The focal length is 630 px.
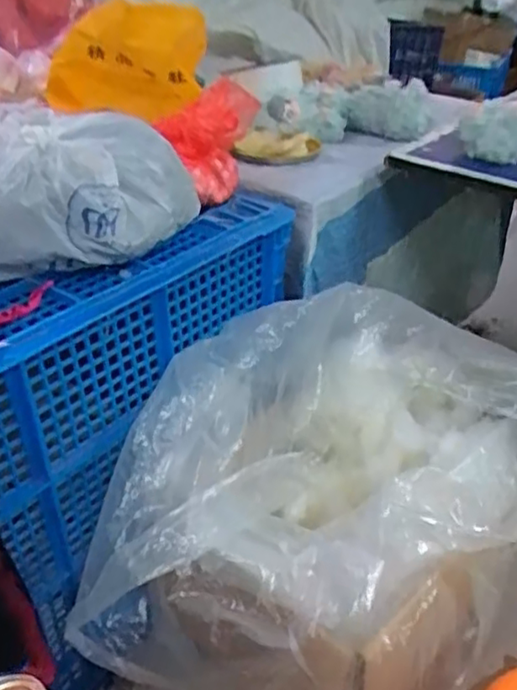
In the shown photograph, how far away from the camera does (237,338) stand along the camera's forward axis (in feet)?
2.17

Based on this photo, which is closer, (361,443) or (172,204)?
(172,204)

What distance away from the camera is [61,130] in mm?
583

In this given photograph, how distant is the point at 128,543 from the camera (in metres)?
0.56

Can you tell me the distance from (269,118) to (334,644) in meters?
0.70

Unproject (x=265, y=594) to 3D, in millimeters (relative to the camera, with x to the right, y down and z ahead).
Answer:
(6, 235, 591)

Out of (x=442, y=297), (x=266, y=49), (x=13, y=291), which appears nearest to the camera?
(x=13, y=291)

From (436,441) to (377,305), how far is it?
0.572 ft

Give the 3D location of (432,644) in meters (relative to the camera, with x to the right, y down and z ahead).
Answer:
(0.172, 0.296, 0.622)

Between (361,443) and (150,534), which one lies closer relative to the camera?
(150,534)

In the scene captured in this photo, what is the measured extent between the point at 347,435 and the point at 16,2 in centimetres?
83.3

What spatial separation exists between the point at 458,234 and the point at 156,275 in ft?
2.83

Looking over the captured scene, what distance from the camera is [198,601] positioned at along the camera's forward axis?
58.3cm

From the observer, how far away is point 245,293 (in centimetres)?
75.1

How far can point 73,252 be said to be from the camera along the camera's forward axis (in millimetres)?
570

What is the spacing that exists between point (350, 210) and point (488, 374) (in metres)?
0.25

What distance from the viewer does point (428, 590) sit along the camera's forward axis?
0.59 metres

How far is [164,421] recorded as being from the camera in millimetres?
614

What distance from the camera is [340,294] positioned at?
77.3cm

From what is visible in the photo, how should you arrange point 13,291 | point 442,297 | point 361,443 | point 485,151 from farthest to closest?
point 442,297 → point 485,151 → point 361,443 → point 13,291

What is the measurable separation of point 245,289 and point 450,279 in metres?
0.86

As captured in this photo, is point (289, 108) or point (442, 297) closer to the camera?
point (289, 108)

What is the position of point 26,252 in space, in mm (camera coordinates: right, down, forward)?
(-198, -79, 538)
